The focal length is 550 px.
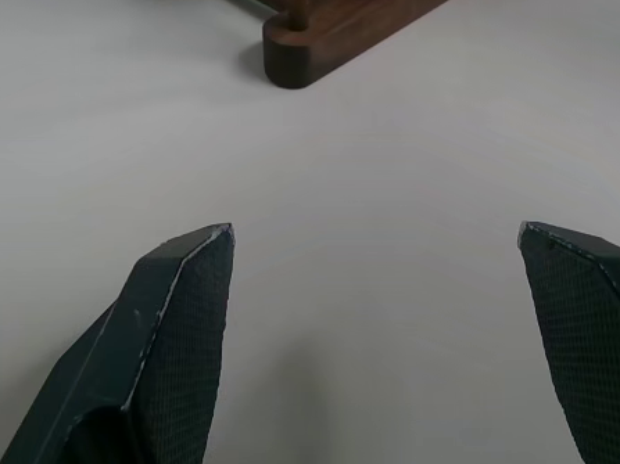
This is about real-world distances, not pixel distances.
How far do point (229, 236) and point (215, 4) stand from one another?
19.5 centimetres

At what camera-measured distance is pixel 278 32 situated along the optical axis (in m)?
0.213

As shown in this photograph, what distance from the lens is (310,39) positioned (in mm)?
212

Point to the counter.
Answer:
(411, 136)

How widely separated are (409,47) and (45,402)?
0.737 feet

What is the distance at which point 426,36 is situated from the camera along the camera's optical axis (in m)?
0.252

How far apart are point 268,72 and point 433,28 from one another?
9.0 cm

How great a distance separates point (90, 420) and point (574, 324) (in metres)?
0.068

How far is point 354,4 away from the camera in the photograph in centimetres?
22.7

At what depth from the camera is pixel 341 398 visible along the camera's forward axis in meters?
0.131

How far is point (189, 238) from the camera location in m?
0.094

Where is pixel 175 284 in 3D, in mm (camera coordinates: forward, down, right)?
(74, 7, -18)

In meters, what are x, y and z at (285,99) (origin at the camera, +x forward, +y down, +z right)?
(0.222, -0.055, -0.010)

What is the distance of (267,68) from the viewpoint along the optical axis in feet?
0.735

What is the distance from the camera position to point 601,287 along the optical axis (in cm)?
7.5
